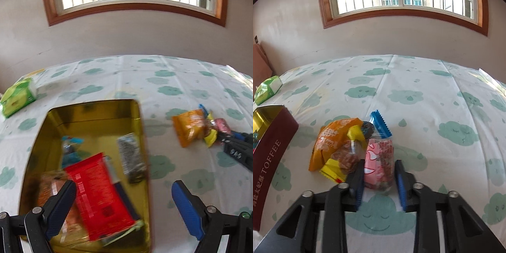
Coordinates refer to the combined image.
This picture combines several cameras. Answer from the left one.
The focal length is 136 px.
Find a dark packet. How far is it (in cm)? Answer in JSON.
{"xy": [131, 156], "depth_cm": 17.9}
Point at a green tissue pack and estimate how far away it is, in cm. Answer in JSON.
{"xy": [17, 98], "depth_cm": 30.3}
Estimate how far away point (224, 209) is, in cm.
15.4
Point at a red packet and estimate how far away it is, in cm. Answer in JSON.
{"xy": [98, 193], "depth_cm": 16.0}
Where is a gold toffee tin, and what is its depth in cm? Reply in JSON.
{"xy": [90, 105], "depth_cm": 23.3}
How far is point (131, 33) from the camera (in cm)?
83.6
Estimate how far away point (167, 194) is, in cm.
18.3
